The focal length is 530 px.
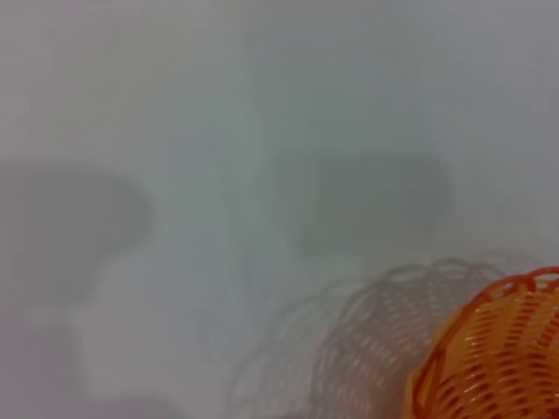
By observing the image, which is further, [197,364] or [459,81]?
[459,81]

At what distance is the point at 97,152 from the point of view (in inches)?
7.81

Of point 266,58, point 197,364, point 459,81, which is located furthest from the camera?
point 459,81

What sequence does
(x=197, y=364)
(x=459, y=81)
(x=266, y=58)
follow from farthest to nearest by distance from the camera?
(x=459, y=81)
(x=266, y=58)
(x=197, y=364)

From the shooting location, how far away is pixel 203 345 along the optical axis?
0.196 m

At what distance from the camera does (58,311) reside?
0.179 m

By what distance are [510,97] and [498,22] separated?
0.191 ft

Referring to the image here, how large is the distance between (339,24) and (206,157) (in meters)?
0.117

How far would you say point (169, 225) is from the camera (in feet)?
0.667

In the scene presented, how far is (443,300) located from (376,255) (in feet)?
0.147

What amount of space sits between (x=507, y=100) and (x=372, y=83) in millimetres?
111

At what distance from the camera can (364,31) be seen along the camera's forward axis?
291mm

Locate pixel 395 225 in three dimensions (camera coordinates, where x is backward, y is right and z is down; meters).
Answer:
(-0.259, 0.059, 0.007)

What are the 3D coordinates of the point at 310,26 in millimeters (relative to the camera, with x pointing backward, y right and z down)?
(-271, 19, -94)

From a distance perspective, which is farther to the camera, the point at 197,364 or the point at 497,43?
the point at 497,43

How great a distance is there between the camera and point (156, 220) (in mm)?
201

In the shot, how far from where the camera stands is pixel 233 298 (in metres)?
0.207

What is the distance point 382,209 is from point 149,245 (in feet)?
0.382

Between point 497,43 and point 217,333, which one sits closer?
point 217,333

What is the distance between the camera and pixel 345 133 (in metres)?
0.261

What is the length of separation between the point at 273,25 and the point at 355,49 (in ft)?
0.161

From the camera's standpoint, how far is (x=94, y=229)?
0.622 feet

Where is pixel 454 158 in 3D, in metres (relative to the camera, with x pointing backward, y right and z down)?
(-0.296, 0.100, -0.030)
